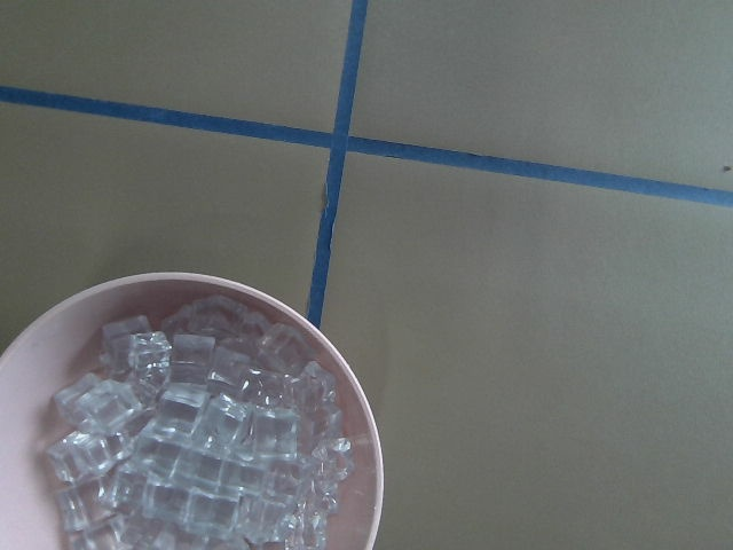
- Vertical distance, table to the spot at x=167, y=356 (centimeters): 6
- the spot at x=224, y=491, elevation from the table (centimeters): 6
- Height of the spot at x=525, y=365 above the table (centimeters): 0
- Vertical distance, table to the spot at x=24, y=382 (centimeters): 8
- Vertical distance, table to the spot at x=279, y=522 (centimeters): 5
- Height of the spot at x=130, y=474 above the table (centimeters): 6
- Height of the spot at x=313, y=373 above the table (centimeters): 5
